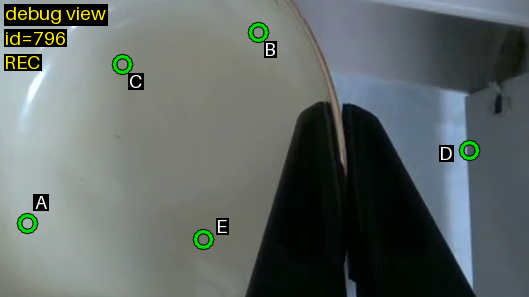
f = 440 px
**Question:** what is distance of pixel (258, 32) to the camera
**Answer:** roughly 15.1 cm

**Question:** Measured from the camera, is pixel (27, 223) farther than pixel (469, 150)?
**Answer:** no

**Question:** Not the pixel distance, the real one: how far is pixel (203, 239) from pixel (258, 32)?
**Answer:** roughly 8.0 cm

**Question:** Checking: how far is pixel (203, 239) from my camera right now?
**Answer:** roughly 17.0 cm

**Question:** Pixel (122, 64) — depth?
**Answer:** roughly 17.5 cm

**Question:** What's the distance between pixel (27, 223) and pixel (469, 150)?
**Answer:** roughly 62.7 cm

